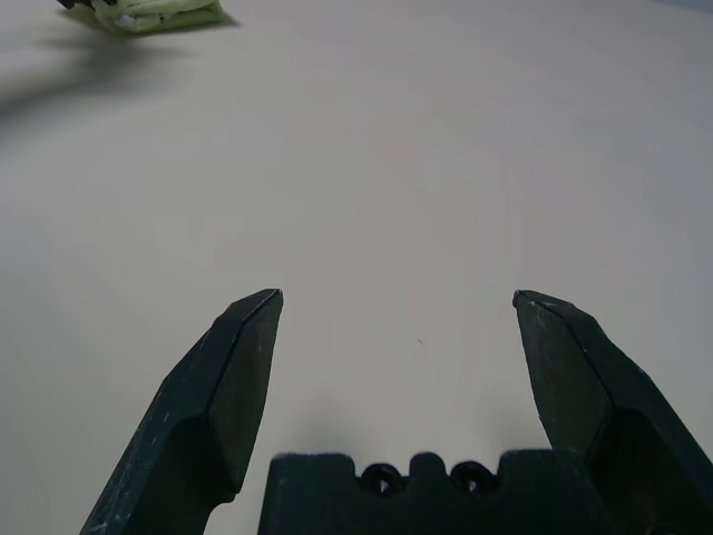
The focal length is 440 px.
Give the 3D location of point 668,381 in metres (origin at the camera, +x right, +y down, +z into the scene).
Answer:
(0.157, 0.055, 0.216)

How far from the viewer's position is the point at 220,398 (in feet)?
0.268

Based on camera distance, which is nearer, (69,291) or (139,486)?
(139,486)

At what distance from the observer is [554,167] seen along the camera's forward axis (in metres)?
0.353

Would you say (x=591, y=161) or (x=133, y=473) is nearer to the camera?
(x=133, y=473)

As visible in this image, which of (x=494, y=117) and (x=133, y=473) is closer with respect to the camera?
(x=133, y=473)

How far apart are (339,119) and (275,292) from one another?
27.4 centimetres

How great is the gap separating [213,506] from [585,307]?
0.226m

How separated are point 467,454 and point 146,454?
0.142 meters

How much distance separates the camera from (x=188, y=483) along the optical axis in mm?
76

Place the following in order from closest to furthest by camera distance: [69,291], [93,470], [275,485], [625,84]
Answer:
1. [275,485]
2. [93,470]
3. [69,291]
4. [625,84]

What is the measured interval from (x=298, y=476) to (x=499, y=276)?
0.215m

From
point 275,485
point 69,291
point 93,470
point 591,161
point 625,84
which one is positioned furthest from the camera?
point 625,84

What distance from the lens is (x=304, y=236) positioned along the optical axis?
0.256m

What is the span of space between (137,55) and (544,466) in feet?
1.549

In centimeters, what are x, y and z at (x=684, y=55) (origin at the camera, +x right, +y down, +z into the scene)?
(49.1, -32.0, 64.5)

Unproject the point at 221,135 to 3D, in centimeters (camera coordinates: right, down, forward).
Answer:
(-9.6, -9.9, 32.1)

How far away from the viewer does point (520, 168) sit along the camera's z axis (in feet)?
1.130

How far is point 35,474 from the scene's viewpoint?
0.153m

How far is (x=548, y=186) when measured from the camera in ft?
1.085

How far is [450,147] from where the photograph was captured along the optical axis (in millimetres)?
354

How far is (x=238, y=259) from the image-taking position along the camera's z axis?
23.8 cm

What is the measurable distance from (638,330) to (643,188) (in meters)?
0.165
